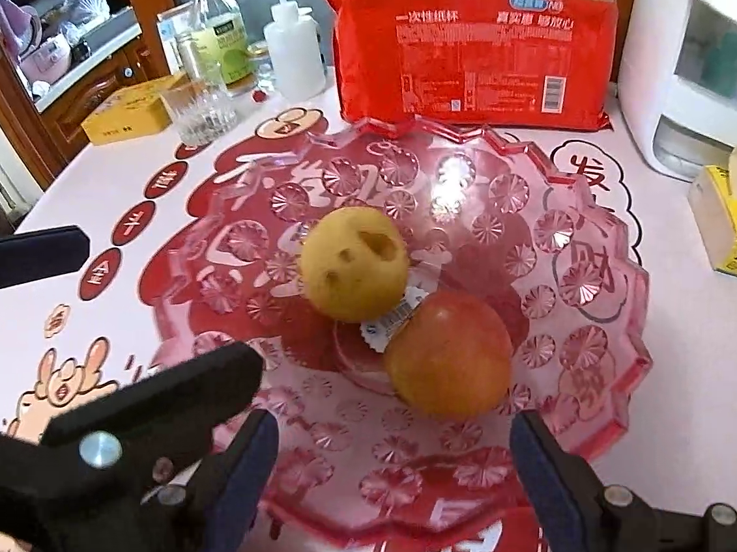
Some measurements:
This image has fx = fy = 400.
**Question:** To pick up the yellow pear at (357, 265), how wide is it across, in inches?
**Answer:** Around 2.5 in

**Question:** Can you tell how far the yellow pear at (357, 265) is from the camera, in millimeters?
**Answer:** Around 214 mm

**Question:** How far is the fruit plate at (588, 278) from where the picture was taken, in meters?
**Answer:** Around 0.213 m

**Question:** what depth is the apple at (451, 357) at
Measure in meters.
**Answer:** Around 0.181 m

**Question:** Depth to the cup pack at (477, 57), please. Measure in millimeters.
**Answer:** Around 308 mm

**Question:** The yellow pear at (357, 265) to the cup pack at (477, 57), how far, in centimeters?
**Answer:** Around 24.8 cm

